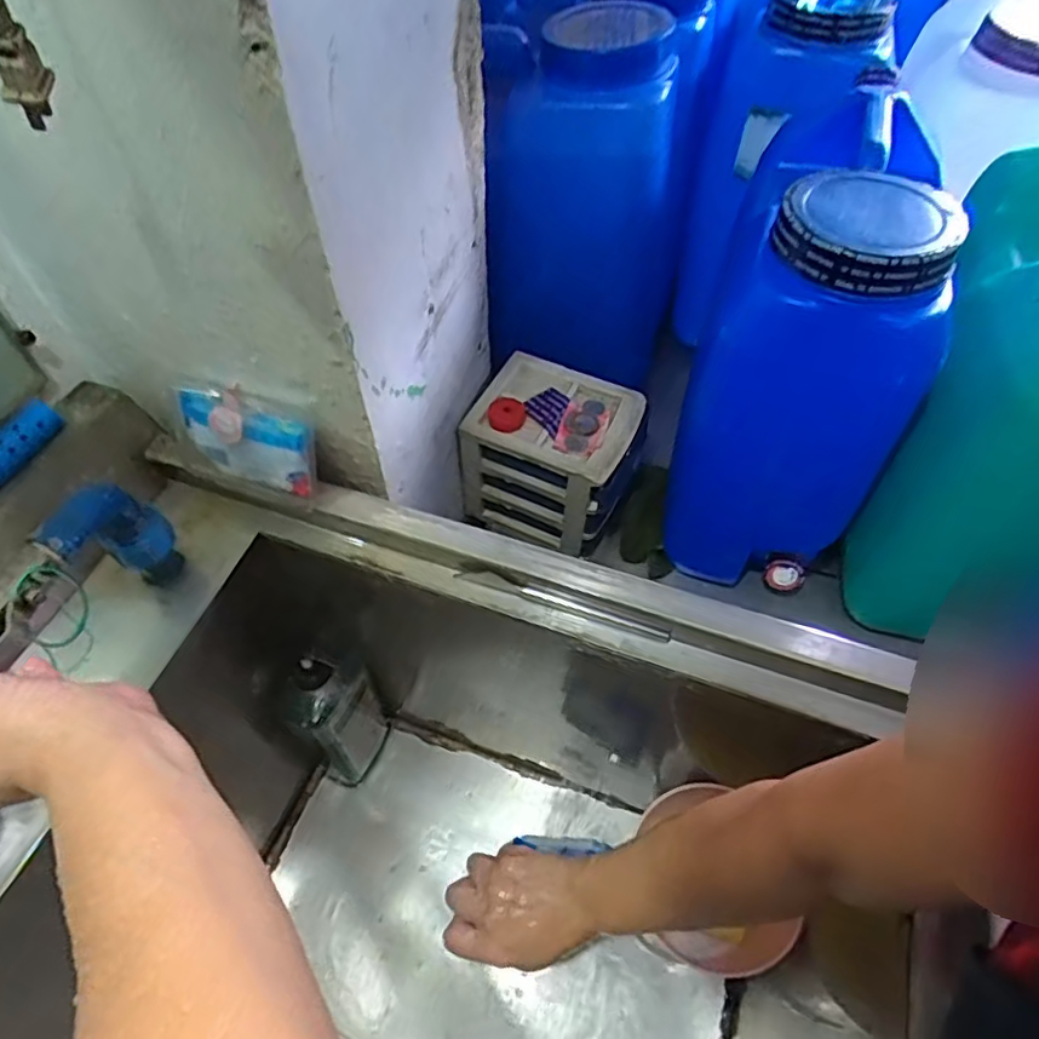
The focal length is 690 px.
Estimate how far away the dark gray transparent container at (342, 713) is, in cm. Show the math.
Edges: (296, 662), (377, 759)
True span ≈ 13.5 cm
Apparent span = √((377 - 296)² + (759 - 662)²) = 126 px
Depth = focal length × true span / apparent span = 690 × 13.5 / 126 = 73.9 cm
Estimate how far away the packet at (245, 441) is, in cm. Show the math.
Edges: (178, 411), (315, 462)
True span ≈ 11.2 cm
Apparent span = √((315 - 178)² + (462 - 411)²) = 146 px
Depth = focal length × true span / apparent span = 690 × 11.2 / 146 = 52.9 cm
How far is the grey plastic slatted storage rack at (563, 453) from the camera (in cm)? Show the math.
Edges: (459, 423), (630, 480)
True span ≈ 20.5 cm
Apparent span = √((630 - 459)² + (480 - 423)²) = 180 px
Depth = focal length × true span / apparent span = 690 × 20.5 / 180 = 78.6 cm
